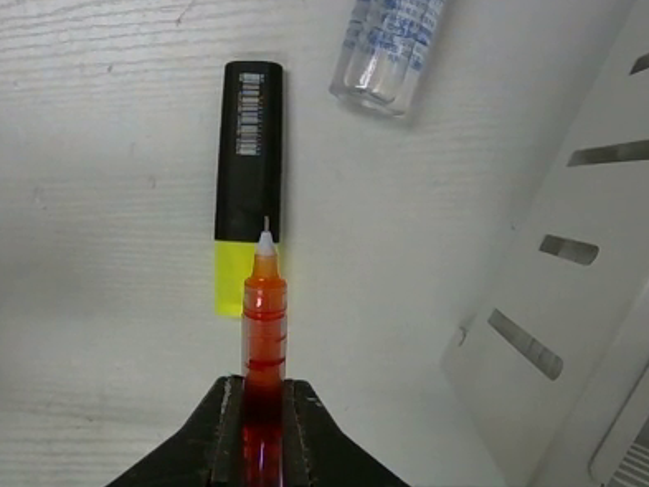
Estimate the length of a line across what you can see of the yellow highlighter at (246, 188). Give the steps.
Actual size ≈ 2.6 cm
Opposite edges: (216, 187), (279, 190)
Size in the image = sqrt((279 - 216)^2 + (190 - 187)^2) = 63 px
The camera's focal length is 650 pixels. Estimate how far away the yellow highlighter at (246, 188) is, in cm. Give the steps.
Depth = focal length * actual size / size in the image = 650 * 2.6 / 63 = 26.8 cm
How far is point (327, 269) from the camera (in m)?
0.28
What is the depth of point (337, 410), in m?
0.29
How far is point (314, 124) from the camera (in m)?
0.27
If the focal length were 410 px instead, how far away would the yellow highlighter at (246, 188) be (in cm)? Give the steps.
Depth = focal length * actual size / size in the image = 410 * 2.6 / 63 = 16.9 cm
